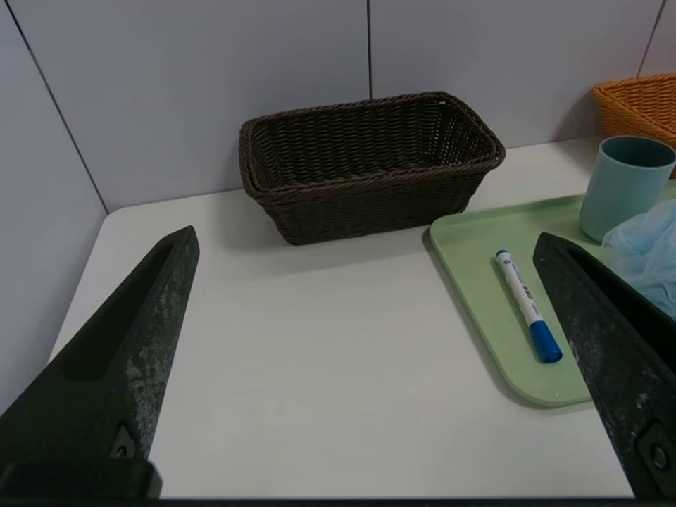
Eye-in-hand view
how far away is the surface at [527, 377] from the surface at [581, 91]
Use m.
Just about 0.48 m.
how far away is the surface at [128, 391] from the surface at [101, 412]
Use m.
Just about 0.01 m.
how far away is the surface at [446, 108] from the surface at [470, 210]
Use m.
Just about 0.15 m.
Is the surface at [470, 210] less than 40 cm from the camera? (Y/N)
N
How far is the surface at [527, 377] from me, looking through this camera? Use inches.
16 in.
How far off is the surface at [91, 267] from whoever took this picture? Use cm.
It's roughly 57 cm from the lens.
